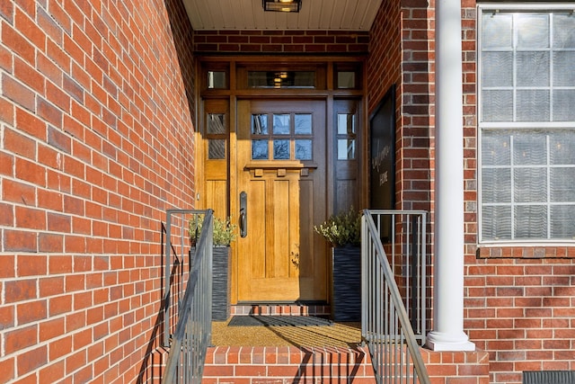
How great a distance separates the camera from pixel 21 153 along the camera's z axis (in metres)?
1.50

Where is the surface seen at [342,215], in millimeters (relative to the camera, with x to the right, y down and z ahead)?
(494, 209, 4527)

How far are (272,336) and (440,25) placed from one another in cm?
231

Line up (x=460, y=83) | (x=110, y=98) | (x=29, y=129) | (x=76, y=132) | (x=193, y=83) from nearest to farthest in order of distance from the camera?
(x=29, y=129) < (x=76, y=132) < (x=110, y=98) < (x=460, y=83) < (x=193, y=83)

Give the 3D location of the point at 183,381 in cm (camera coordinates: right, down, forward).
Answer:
(-54, 98, 263)

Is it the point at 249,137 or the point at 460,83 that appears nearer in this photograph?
the point at 460,83

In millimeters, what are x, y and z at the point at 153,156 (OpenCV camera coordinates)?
(-821, -220, 3096)

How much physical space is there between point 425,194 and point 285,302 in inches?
70.9

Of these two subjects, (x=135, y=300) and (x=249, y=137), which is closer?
(x=135, y=300)

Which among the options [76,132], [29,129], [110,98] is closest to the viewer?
[29,129]

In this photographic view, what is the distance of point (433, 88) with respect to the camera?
349 cm

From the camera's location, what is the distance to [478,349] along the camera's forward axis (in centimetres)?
312

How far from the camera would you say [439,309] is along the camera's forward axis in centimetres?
309

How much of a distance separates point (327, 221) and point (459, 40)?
2037 mm

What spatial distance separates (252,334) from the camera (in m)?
3.59

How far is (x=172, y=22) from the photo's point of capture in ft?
12.3

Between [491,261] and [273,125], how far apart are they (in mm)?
2285

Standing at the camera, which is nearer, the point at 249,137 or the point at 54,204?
the point at 54,204

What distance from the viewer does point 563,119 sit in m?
3.52

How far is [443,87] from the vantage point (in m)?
3.13

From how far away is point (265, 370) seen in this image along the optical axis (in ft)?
9.90

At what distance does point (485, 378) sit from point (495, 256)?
2.63 feet

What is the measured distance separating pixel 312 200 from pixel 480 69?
73.3 inches
